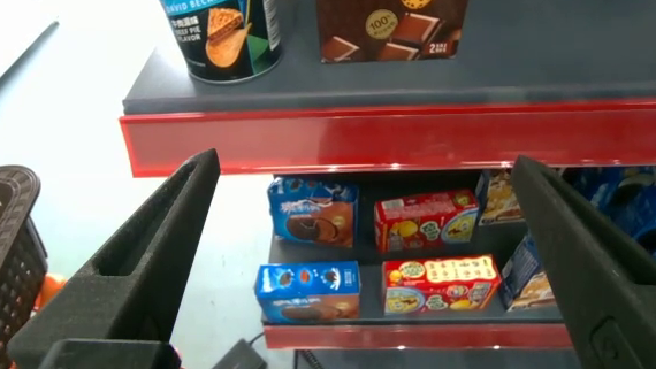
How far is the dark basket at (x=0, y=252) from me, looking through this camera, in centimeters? around 24.5 centimeters
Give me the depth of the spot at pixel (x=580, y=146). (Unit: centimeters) around 22.9 centimeters
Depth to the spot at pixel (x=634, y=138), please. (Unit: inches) around 8.8 inches
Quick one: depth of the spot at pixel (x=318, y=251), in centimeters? around 61.1 centimeters
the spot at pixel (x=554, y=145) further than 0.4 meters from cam no
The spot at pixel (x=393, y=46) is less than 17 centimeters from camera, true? no
